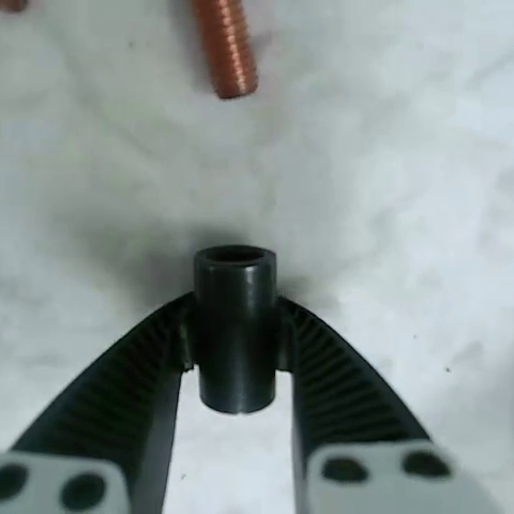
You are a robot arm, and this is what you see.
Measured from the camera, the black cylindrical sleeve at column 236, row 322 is 4.1 in away.
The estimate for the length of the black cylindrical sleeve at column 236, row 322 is 1.5 in.
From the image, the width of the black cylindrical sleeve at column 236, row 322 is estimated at 0.7 in.
